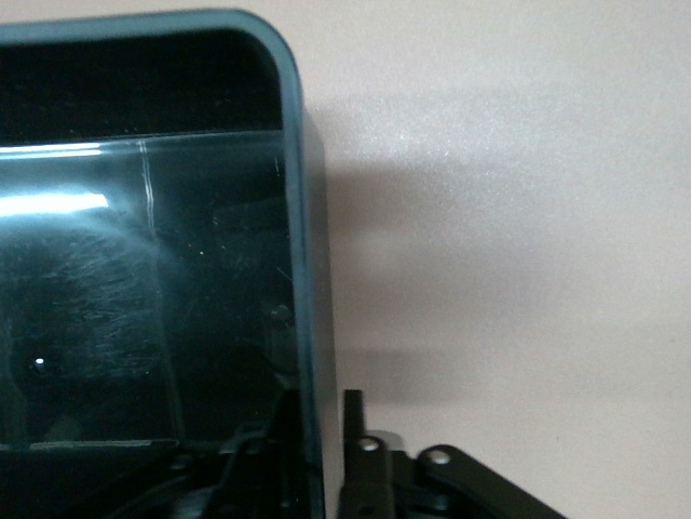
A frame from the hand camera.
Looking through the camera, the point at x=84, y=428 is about 0.20 m away.
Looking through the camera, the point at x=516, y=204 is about 0.18 m away.
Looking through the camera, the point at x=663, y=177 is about 0.17 m away.
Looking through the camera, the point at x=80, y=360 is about 0.20 m away.
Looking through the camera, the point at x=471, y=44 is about 0.17 m away.
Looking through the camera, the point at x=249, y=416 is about 0.20 m away.
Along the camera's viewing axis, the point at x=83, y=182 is 0.18 m out.
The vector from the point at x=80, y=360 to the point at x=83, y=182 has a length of 0.08 m.
